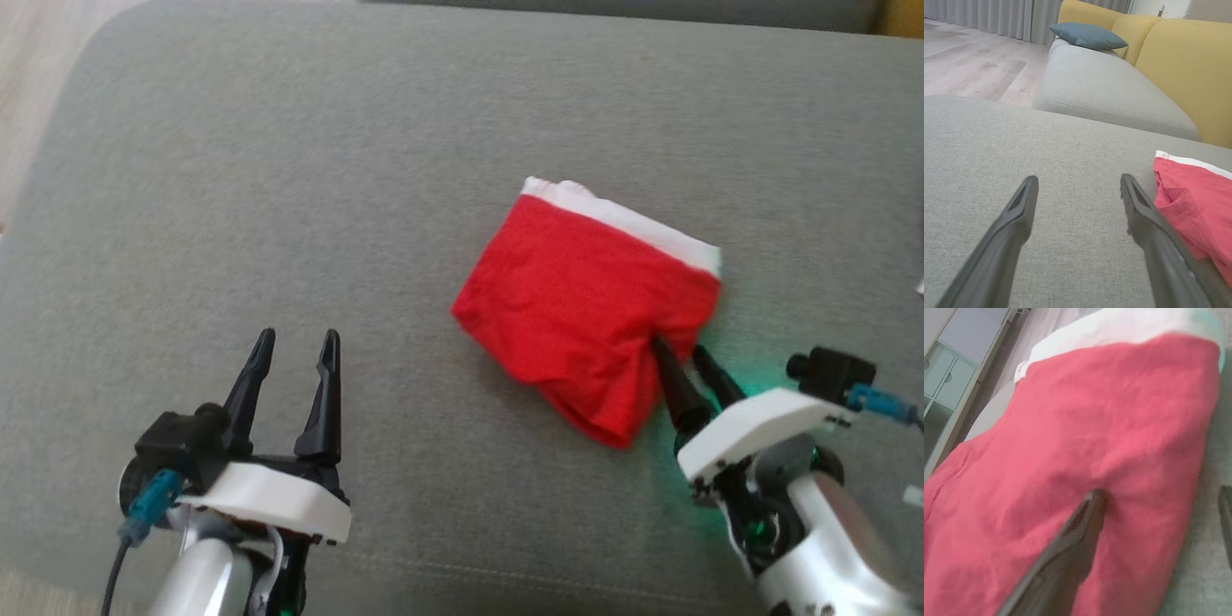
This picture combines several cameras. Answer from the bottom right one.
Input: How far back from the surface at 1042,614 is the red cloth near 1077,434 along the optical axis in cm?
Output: Approx. 4.2 cm
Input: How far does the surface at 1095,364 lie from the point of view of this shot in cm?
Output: Approx. 11.2 cm
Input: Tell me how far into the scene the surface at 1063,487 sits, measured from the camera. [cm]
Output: Approx. 10.6 cm
